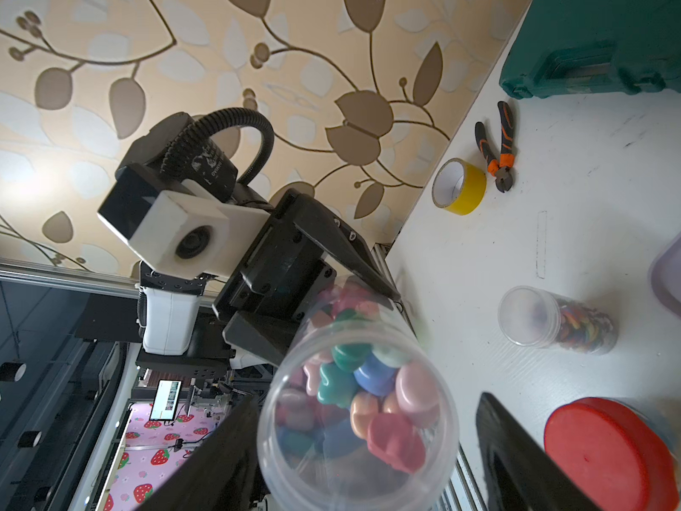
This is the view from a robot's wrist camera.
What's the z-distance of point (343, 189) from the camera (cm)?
71.5 centimetres
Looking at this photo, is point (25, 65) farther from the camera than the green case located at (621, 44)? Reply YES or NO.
YES
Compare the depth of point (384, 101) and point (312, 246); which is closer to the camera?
point (312, 246)
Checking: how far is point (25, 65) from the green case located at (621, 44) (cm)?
86.4 centimetres
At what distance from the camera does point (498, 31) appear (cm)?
55.4 centimetres
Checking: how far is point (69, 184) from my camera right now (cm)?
63.4 centimetres
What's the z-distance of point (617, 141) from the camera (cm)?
31.3 centimetres
